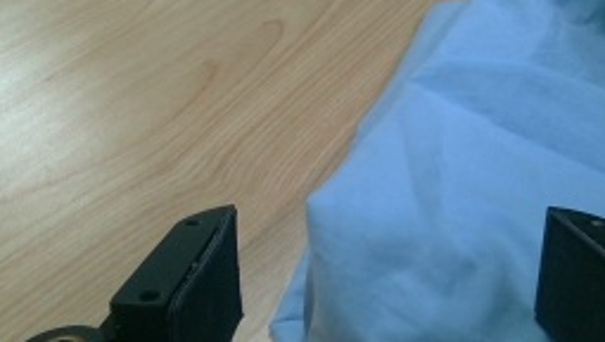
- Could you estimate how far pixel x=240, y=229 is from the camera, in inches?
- Maybe 6.6 inches.
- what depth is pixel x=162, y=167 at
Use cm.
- About 18.8 centimeters.
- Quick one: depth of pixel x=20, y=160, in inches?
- Looks like 7.6 inches.
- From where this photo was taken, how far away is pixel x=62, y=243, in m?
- Depth: 0.168 meters.
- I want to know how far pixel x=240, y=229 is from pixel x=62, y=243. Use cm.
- My estimate is 5.6 centimeters.
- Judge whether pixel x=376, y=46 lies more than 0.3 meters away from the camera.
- Nope
